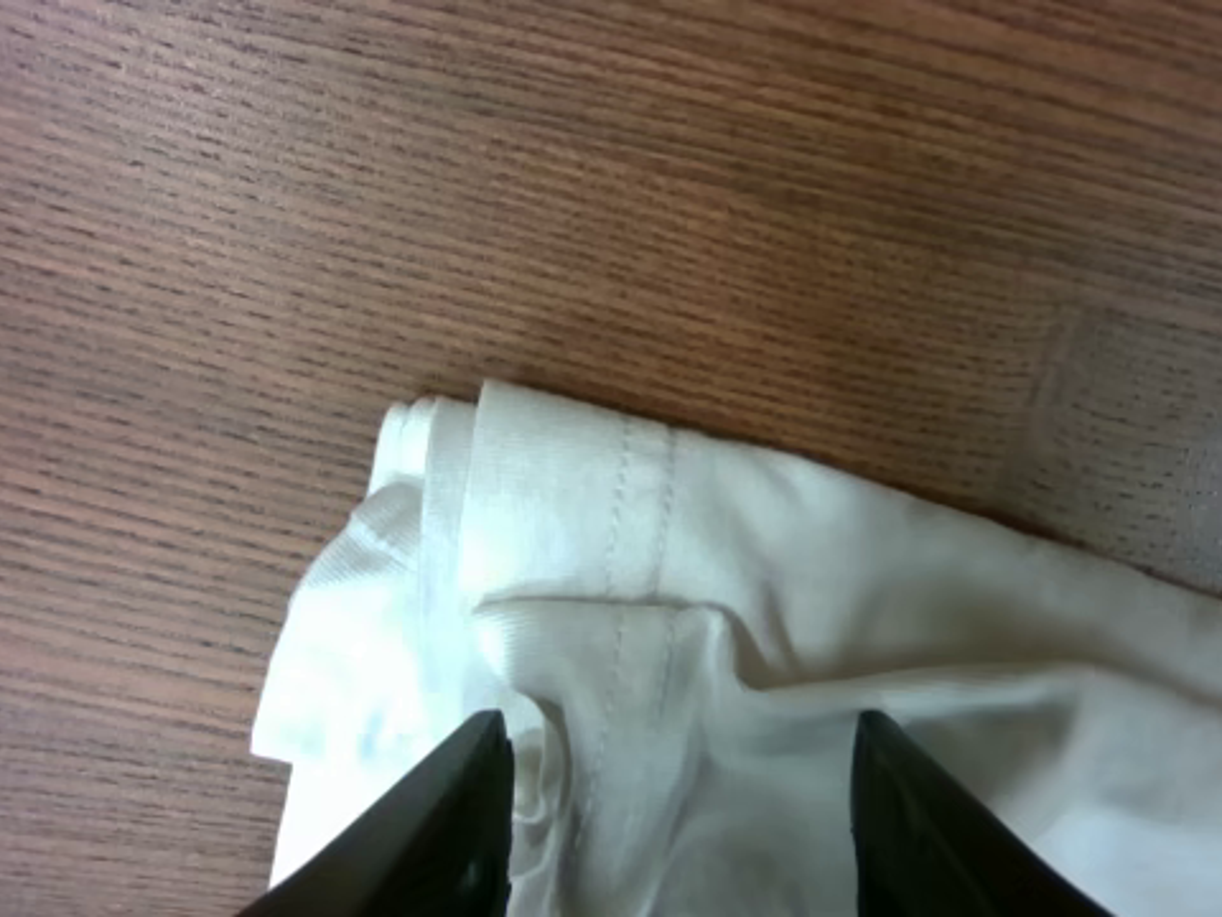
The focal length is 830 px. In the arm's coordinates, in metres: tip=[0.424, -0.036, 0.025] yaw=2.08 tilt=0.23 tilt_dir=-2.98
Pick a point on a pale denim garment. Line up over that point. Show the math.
Pale denim garment: at (612, 574)
Going straight down, the gripper lands at: (670, 668)
Error right in the picture ≈ -0.008 m
Error up in the picture ≈ 0.012 m
Picture right, in the arm's axes = (cos(yaw), sin(yaw)) = (cos(2.08), sin(2.08)) = (-0.487, 0.873)
Picture up, in the arm's axes = (-sin(yaw), cos(yaw)) = (-0.873, -0.487)
Move = error right * picture right + error up * picture up = -0.008 * (-0.487, 0.873) + 0.012 * (-0.873, -0.487) = (-0.007, -0.013) m
Target = tip + move = (0.424, -0.036) + (-0.007, -0.013) = (0.417, -0.049) m
Length of the move = sqrt((-0.007)^2 + (-0.013)^2) = 0.015 m
Already lined up (within 0.02 m)? 0.015 < 0.02, so yes
